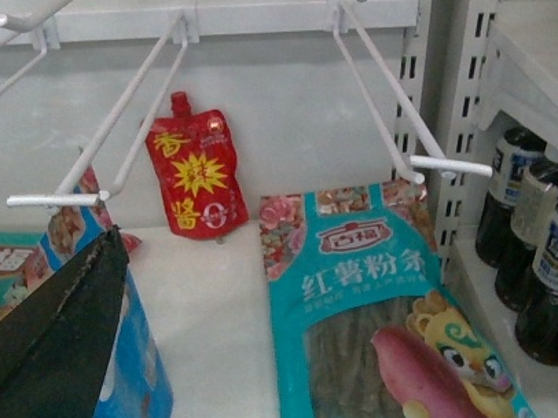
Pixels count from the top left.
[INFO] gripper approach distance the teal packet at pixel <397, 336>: 23.9 centimeters
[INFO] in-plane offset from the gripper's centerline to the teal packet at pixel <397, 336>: right by 7.6 centimeters; down by 32.1 centimeters
